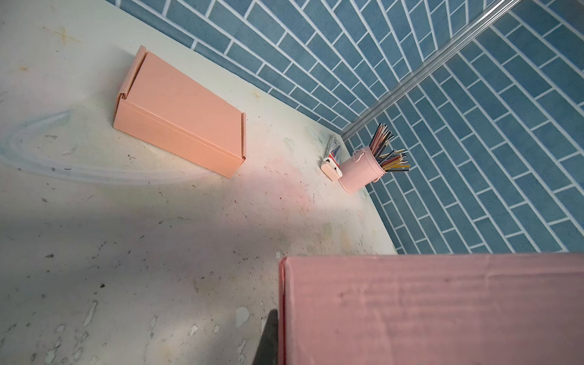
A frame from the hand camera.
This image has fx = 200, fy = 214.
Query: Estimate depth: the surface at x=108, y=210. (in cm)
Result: 19.7 centimetres
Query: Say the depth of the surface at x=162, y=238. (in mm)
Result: 219 millimetres
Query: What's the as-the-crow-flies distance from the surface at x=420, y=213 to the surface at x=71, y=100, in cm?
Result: 86.7 centimetres
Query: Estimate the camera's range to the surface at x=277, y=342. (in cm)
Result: 7.2 centimetres
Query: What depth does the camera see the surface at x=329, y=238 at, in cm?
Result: 44.4 centimetres
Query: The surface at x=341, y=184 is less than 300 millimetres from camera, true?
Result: no
